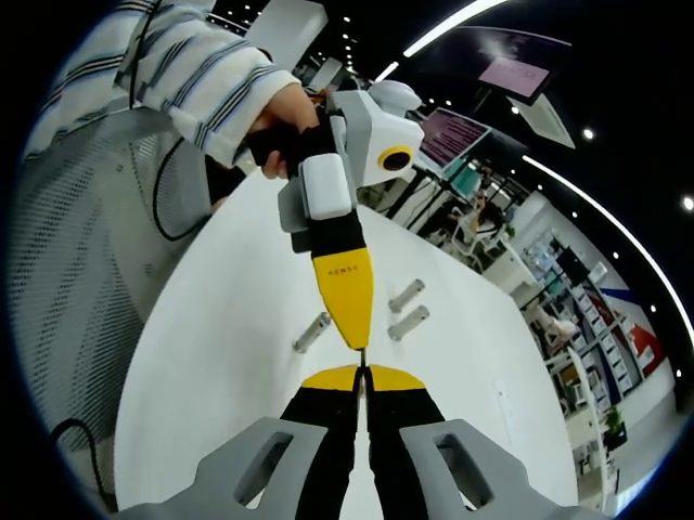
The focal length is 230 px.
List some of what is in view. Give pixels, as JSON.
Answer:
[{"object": "cotter pin", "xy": [363, 356]}]

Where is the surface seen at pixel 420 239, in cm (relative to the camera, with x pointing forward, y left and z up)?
(67.0, -18.6, 7.6)

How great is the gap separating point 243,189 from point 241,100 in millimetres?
268

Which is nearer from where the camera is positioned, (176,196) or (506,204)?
(176,196)

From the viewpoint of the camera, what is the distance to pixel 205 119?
0.115 m

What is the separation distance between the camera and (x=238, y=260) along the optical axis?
0.256 metres

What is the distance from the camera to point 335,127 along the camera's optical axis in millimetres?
123

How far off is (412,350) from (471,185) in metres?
1.810

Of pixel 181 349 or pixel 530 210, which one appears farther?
pixel 530 210

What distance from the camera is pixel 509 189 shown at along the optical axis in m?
4.665

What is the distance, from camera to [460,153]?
59.0 cm

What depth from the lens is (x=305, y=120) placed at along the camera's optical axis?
136 millimetres

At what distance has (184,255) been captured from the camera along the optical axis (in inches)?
8.27

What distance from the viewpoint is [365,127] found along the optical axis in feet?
0.403

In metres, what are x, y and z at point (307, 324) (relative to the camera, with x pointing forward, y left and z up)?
(0.254, 0.058, -0.068)

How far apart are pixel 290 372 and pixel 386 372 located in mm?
142

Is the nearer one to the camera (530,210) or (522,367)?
(522,367)

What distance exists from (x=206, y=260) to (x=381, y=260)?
316 mm
